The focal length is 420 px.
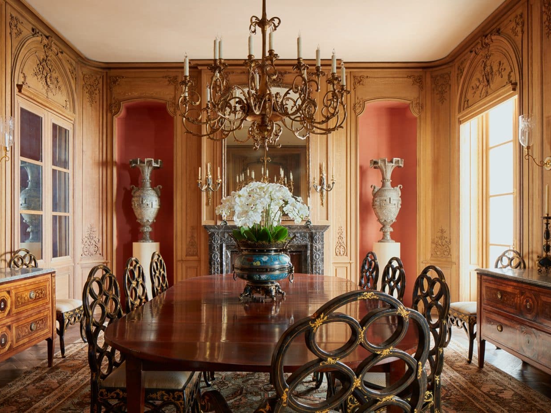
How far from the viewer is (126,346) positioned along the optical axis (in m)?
1.46

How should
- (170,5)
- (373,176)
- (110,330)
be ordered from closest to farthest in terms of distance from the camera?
(110,330) < (170,5) < (373,176)

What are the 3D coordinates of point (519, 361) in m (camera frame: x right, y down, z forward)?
(1.98, 1.26, 3.42)

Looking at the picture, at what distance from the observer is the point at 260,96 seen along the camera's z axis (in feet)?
8.36

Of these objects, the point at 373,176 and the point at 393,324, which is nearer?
the point at 393,324

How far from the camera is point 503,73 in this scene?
4.12 meters

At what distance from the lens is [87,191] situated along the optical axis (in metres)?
5.33

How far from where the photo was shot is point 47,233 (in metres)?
4.50

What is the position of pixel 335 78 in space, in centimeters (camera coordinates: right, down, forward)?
(37, -79, 256)

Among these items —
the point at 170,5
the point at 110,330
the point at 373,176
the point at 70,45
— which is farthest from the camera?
the point at 373,176

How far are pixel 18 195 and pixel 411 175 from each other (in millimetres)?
4654

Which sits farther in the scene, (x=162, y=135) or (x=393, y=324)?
(x=162, y=135)

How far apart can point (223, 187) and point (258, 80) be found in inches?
110

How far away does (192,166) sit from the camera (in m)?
5.48

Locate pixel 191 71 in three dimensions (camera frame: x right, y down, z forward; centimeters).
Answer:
(-112, -179, 551)

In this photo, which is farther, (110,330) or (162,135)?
(162,135)

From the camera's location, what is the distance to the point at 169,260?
18.8ft

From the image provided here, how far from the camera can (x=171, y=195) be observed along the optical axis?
5.74 meters

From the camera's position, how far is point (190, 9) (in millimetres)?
4049

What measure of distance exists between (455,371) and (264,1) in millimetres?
2967

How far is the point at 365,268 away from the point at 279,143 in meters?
2.38

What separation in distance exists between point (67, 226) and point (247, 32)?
3112mm

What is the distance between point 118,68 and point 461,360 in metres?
5.18
